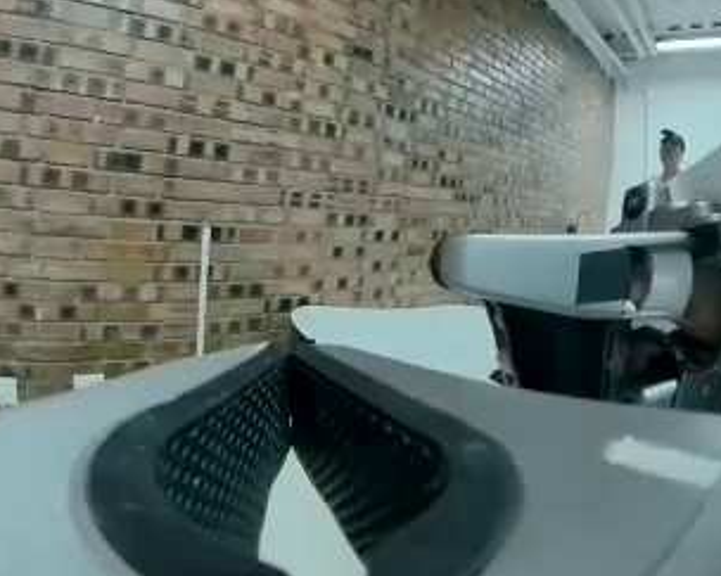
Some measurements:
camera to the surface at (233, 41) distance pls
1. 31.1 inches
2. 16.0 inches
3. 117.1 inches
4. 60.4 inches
1
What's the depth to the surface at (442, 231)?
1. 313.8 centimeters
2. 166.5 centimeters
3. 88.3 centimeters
2
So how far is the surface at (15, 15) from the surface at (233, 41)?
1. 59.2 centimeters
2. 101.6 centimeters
1
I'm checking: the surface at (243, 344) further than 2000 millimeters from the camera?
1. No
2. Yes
1
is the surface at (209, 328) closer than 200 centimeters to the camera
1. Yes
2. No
1
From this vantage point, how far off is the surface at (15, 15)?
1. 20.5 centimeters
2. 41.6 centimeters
2
